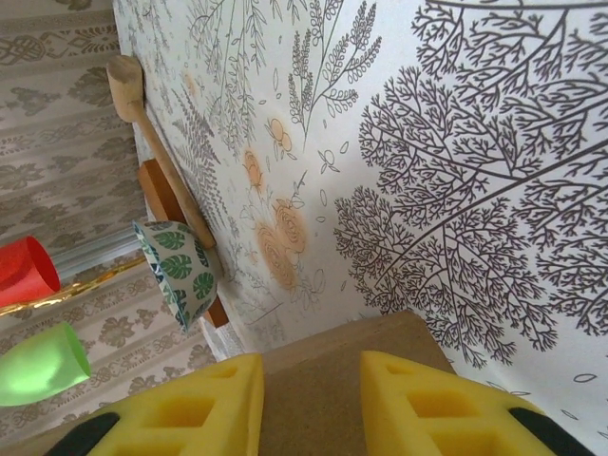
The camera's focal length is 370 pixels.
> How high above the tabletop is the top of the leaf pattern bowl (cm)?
5.5 centimeters
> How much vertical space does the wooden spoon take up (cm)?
2.5 centimeters
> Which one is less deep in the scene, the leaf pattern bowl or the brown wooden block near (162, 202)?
the leaf pattern bowl
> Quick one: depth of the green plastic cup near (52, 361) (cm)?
44.1 centimeters
